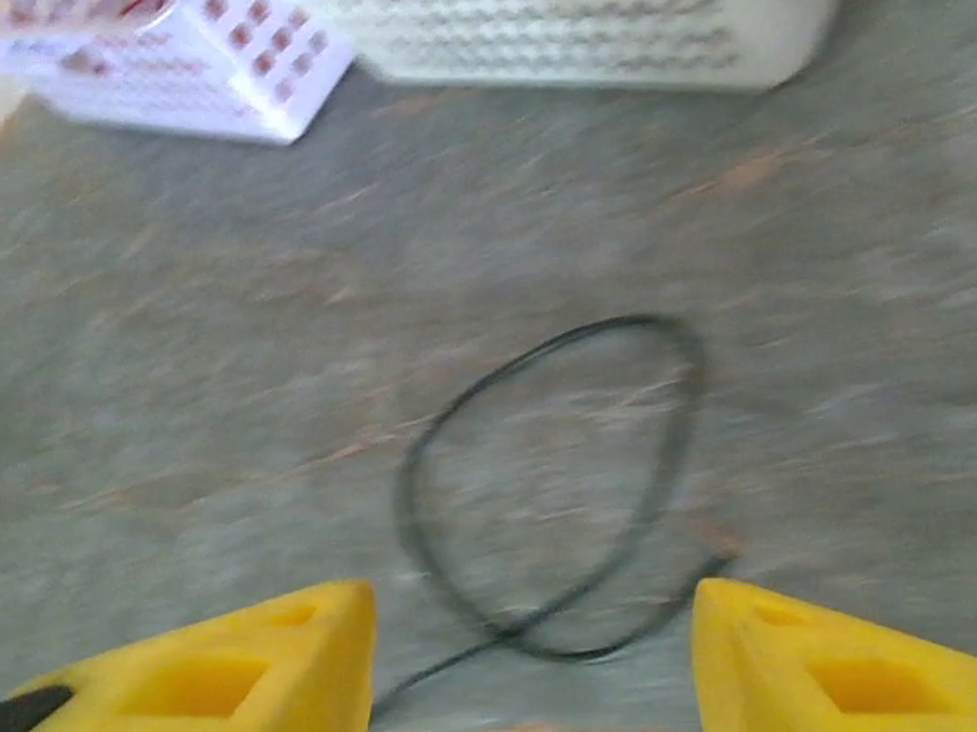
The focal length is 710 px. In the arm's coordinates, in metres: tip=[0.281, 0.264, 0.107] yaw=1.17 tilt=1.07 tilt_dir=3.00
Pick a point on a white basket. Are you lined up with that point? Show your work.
White basket: pixel (124, 35)
Spot straight below the gripper: (699, 689)
Offset right in the picture ≈ -0.185 m
Offset up in the picture ≈ 0.241 m
Picture right, in the arm's axes = (cos(yaw), sin(yaw)) = (cos(1.17), sin(1.17)) = (0.390, 0.921)
Picture up, in the arm's axes = (-sin(yaw), cos(yaw)) = (-0.921, 0.390)
Move = offset right × picture right + offset up × picture up = -0.185 × (0.390, 0.921) + 0.241 × (-0.921, 0.390) = (-0.294, -0.076) m
Target = tip + move = (0.281, 0.264) + (-0.294, -0.076) = (-0.013, 0.188) m
Length of the move = √((-0.294)² + (-0.076)²) = 0.304 m
Lined up (within 0.02 m)? 0.304 ≥ 0.02, so no
